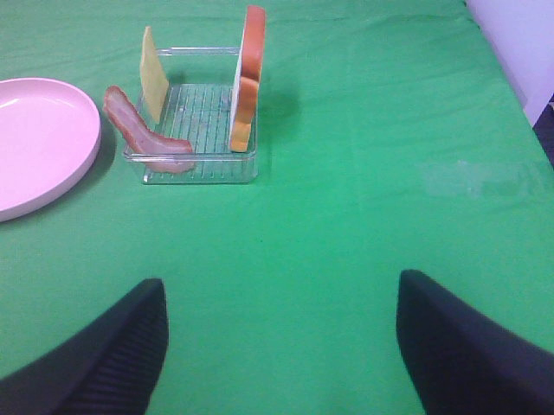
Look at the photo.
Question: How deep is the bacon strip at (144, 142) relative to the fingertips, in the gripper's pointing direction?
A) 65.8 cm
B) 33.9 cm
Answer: B

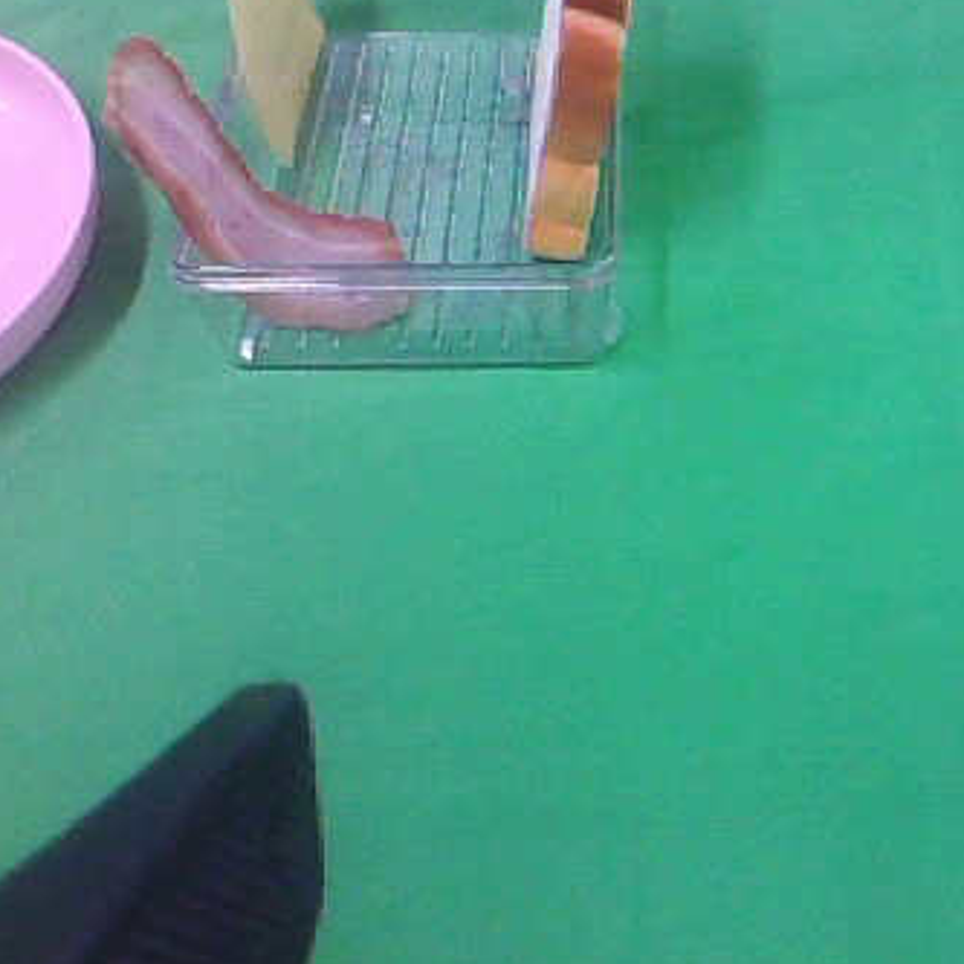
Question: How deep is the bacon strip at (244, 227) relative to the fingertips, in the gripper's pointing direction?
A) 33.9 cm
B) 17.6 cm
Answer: A

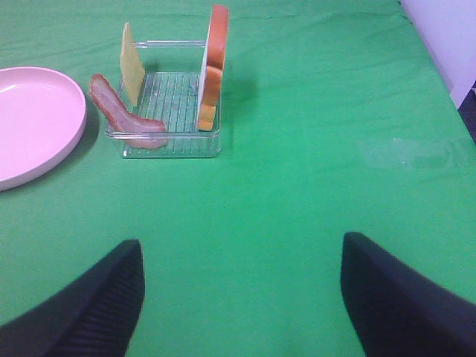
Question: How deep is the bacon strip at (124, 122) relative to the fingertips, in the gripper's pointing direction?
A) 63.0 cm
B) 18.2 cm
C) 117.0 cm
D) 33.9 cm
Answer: D

